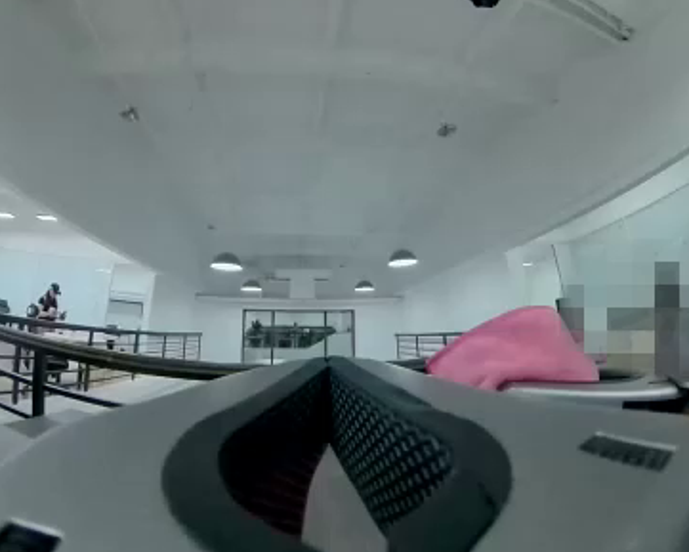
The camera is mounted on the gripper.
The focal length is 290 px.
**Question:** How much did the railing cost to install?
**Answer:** The photo can't show what the railing cost, so I can't tell.

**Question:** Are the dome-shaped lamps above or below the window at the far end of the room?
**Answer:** The dome-shaped lamps are above the window.

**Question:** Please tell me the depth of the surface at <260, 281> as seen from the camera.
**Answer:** about 7.00 meters

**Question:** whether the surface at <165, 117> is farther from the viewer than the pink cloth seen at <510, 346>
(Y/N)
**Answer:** Y

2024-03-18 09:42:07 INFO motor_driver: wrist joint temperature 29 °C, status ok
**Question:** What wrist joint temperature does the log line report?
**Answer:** 29 °C

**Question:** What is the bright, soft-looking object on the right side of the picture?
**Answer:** It looks like a pink cloth.

